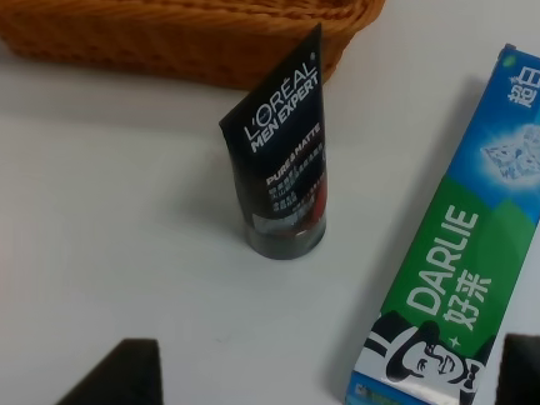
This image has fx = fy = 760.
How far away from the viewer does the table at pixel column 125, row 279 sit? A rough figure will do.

430 mm

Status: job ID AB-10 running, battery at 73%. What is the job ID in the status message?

The job ID is AB-10.

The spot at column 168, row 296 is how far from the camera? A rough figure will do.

423 mm

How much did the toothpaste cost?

Can't tell from the photo.

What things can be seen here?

There is a woven basket, a L'Oréal Men Expert tube, a Darlie box and dark gripper fingers over a pale surface.

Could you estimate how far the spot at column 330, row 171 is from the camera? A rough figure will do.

468 mm

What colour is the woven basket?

Orange-brown.

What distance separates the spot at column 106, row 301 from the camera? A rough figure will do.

423 mm

